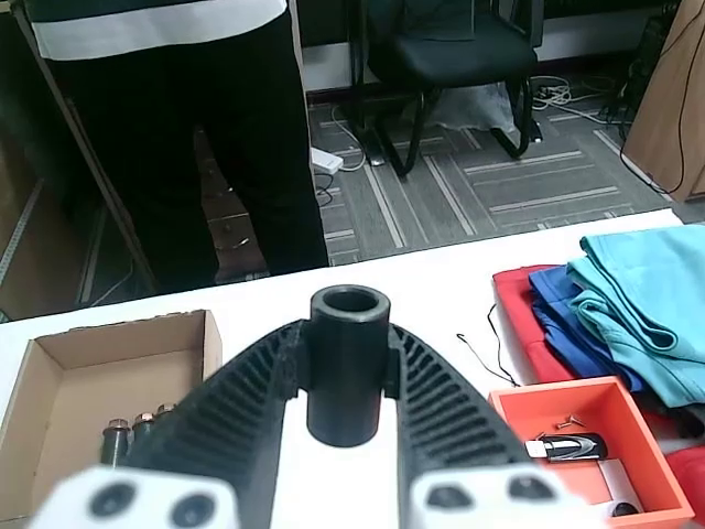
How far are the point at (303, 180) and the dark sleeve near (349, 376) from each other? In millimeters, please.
About 841 millimeters
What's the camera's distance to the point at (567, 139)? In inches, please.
About 70.9 inches
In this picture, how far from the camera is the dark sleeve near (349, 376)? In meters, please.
About 0.135 meters
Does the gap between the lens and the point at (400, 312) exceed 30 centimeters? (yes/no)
Yes
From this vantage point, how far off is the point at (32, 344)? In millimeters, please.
About 416 millimeters
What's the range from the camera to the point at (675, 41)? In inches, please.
About 58.0 inches
